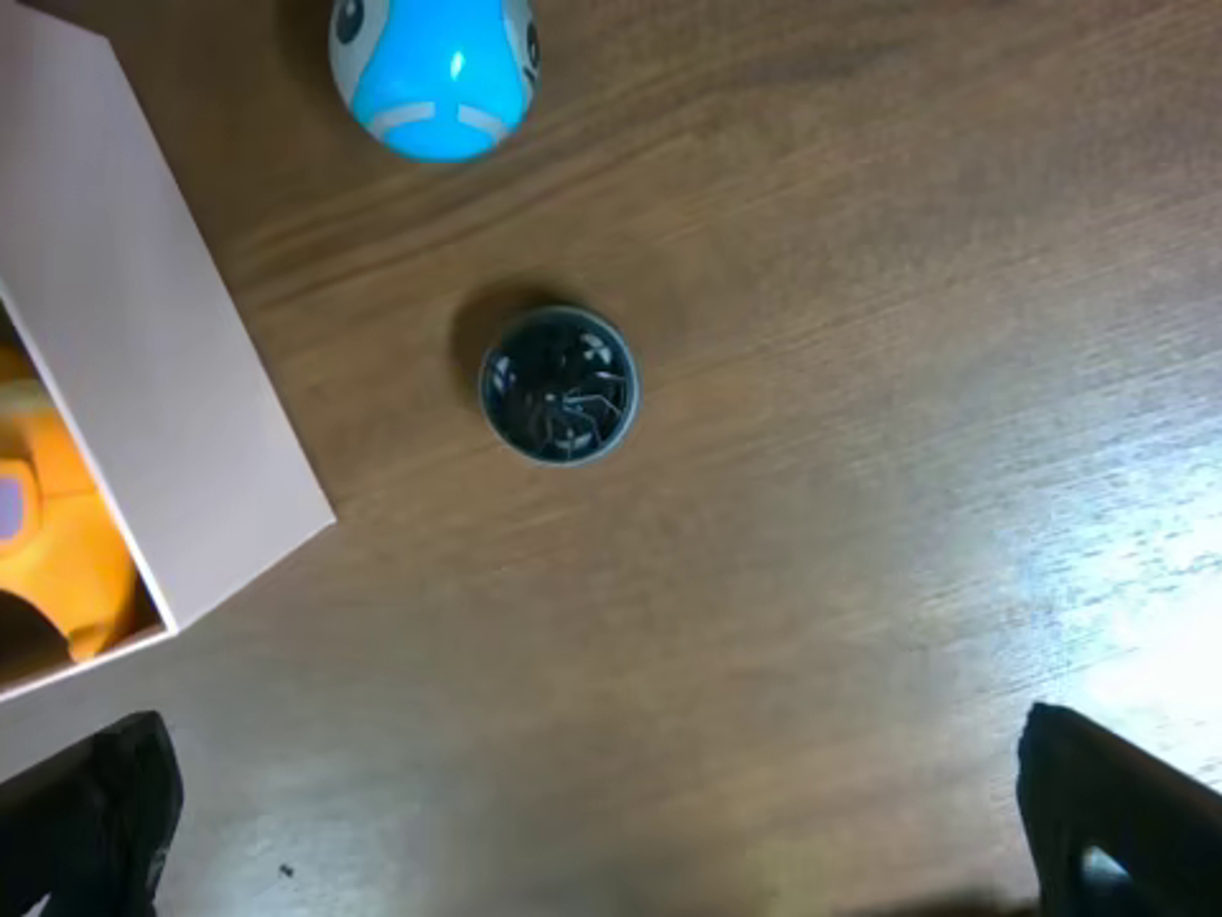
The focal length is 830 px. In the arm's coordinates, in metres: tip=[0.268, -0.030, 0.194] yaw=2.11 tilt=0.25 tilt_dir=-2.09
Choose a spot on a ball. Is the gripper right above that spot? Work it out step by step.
Ball: pixel (431, 59)
Going straight down, the gripper lands at: (649, 434)
Offset right in the image ≈ -0.058 m
Offset up in the image ≈ 0.112 m
Image right, in the arm's axes = (cos(yaw), sin(yaw)) = (cos(2.11), sin(2.11)) = (-0.513, 0.858)
Image up, in the arm's axes = (-sin(yaw), cos(yaw)) = (-0.858, -0.513)
Move = offset right × image right + offset up × image up = -0.058 × (-0.513, 0.858) + 0.112 × (-0.858, -0.513) = (-0.066, -0.107) m
New position = tip + move = (0.268, -0.030) + (-0.066, -0.107) = (0.202, -0.137) m
Length of the move = √((-0.066)² + (-0.107)²) = 0.126 m
Lined up (within 0.02 m)? 0.126 ≥ 0.02, so no
